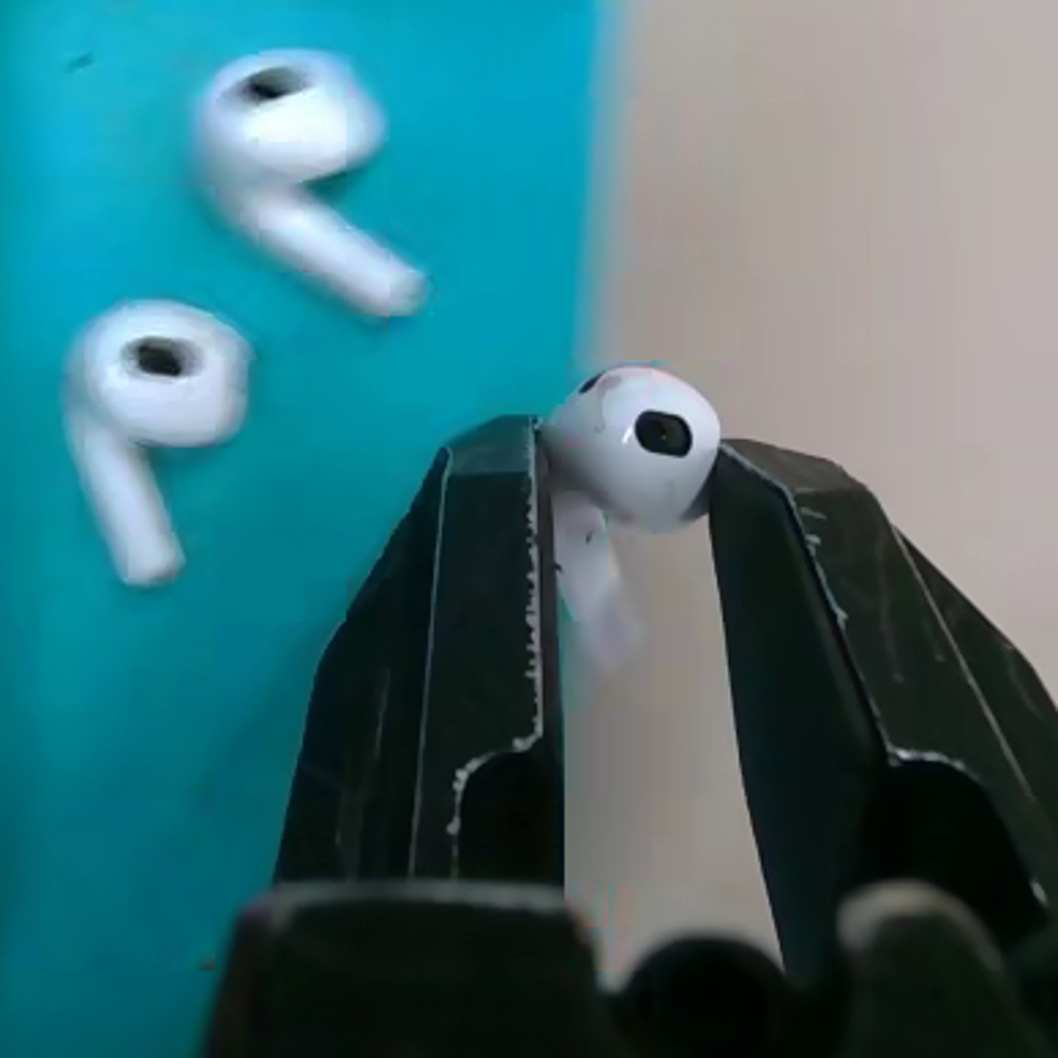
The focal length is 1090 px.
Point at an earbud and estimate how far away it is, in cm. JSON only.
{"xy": [282, 124], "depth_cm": 11.8}
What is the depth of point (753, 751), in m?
0.083
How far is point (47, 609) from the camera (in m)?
0.121
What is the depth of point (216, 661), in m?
0.126
